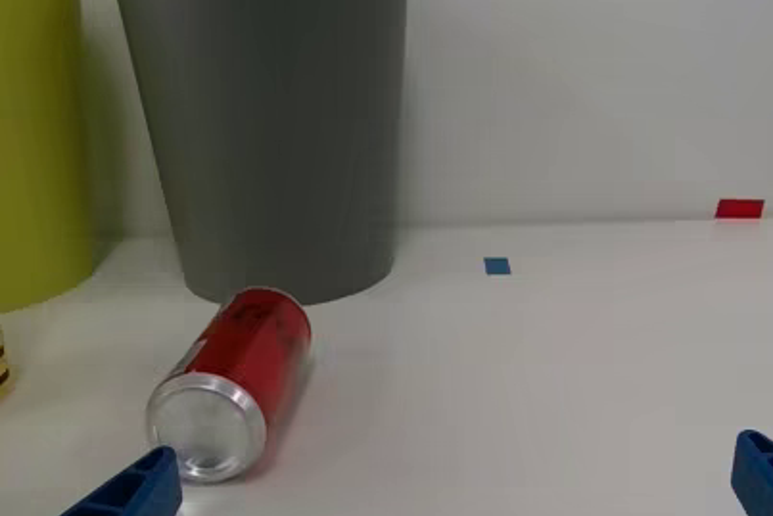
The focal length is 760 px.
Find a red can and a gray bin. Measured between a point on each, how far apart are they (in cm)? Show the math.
Red can: pixel (236, 380), depth ≈ 31.9 cm
Gray bin: pixel (263, 119), depth ≈ 46.4 cm
Difference across the image ≈ 13.7 cm
Depth difference = 46.4 - 31.9 = 14.5 cm
Total distance = sqrt(difference across the image^2 + depth difference^2) = sqrt(13.7^2 + 14.5^2) = 19.9 cm
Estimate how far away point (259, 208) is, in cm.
48.7
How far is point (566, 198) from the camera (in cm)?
69.3
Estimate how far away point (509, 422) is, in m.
0.38
